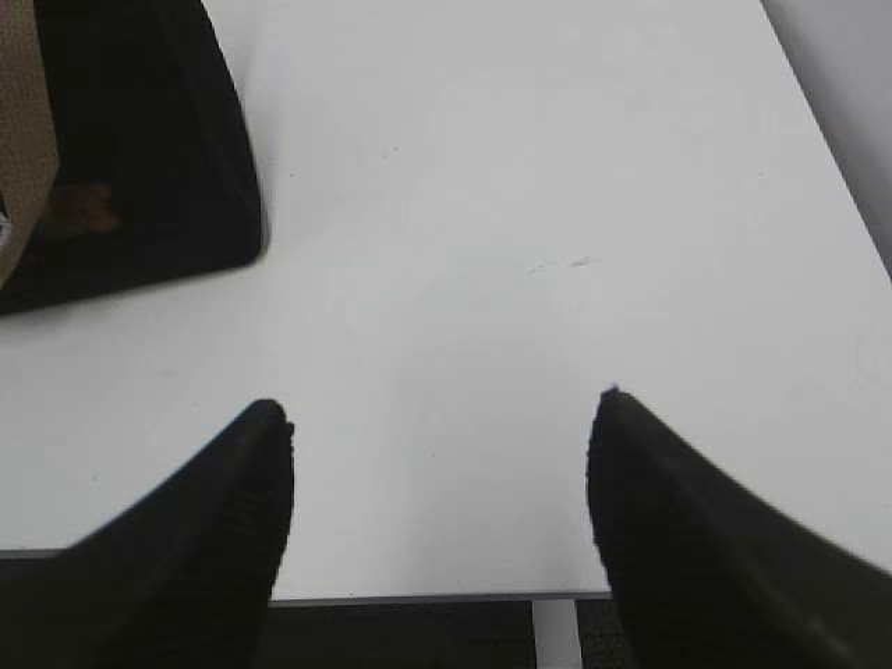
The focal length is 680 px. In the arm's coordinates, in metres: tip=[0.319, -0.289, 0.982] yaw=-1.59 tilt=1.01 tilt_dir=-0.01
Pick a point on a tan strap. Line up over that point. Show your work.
Tan strap: pixel (29, 160)
Going straight down, the gripper lands at: (444, 639)
Gap right in the picture ≈ -0.183 m
Gap up in the picture ≈ 0.183 m
Picture right, in the arm's axes = (cos(yaw), sin(yaw)) = (cos(-1.59), sin(-1.59)) = (-0.019, -1.000)
Picture up, in the arm's axes = (-sin(yaw), cos(yaw)) = (1.000, -0.019)
Move = gap right × picture right + gap up × picture up = -0.183 × (-0.019, -1.000) + 0.183 × (1.000, -0.019) = (0.186, 0.180) m
New position = tip + move = (0.319, -0.289) + (0.186, 0.180) = (0.505, -0.109) m
Distance to move = √(0.186² + 0.180²) = 0.259 m
Lined up before the move (within 0.02 m)? 0.259 ≥ 0.02, so no
